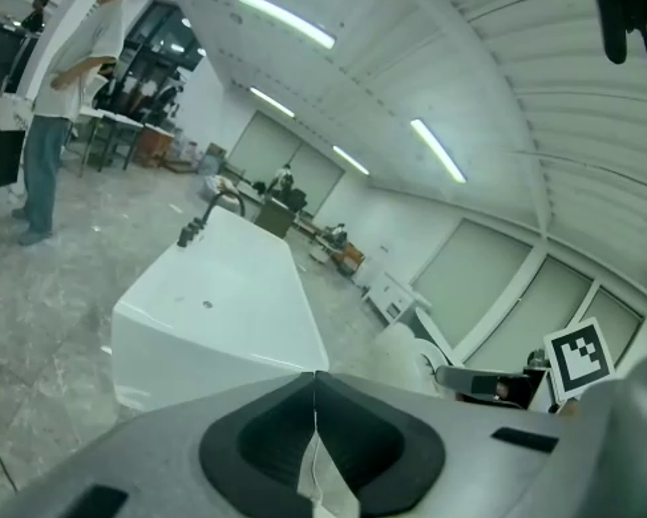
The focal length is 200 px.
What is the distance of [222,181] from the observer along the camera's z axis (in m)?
3.67

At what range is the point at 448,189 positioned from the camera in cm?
365.0

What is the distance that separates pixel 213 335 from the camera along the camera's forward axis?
0.51 m

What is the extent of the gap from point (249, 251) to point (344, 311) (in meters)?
2.03

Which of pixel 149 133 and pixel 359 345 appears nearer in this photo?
pixel 359 345

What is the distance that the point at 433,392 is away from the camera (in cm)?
20.7

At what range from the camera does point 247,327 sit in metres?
0.64

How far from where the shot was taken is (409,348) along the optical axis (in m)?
0.25

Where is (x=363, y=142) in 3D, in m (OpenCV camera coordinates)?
(0.962, -2.748, 4.424)

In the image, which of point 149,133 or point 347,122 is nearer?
point 149,133

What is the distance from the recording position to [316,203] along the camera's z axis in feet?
23.05

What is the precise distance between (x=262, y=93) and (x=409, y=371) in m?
5.65

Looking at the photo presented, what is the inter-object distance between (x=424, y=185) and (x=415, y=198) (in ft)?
1.90

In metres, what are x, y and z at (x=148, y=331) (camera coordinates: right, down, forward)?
(-0.452, 0.182, 0.390)

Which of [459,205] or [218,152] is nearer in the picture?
[459,205]

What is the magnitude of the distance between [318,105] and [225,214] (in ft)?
12.59

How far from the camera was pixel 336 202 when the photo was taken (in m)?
6.94
